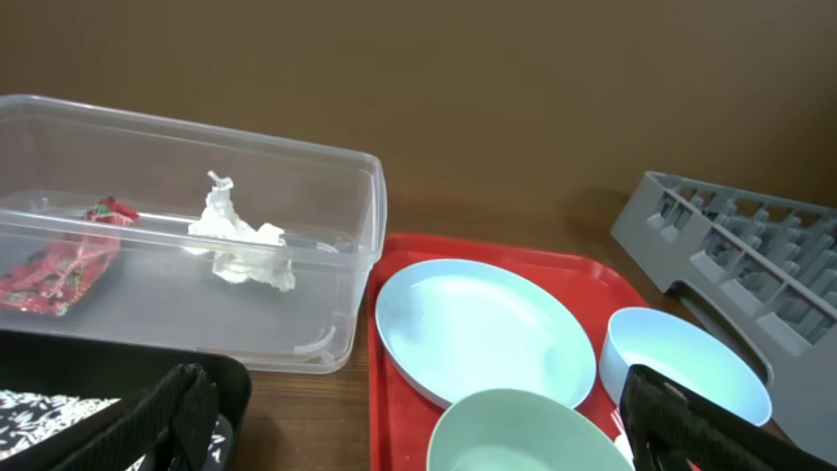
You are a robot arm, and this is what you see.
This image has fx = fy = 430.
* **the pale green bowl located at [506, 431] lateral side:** right
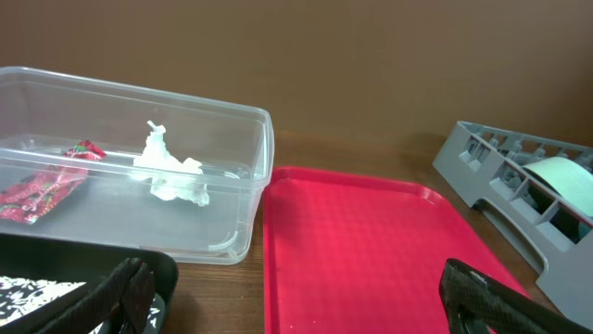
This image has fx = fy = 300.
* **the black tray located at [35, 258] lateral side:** left
